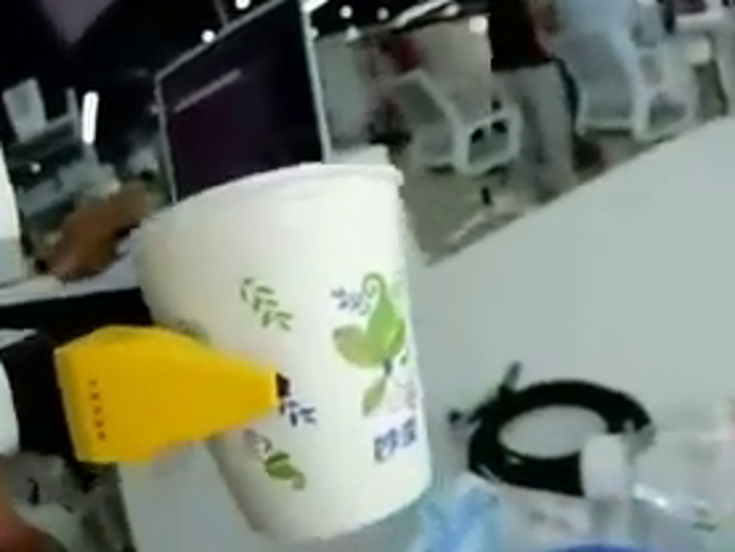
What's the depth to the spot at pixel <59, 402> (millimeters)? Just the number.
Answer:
113
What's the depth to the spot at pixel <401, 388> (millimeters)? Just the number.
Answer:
130
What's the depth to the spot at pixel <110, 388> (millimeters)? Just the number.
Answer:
109
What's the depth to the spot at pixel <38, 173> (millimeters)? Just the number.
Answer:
3838
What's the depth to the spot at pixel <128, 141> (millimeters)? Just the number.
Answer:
3924
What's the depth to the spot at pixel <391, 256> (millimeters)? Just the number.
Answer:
130
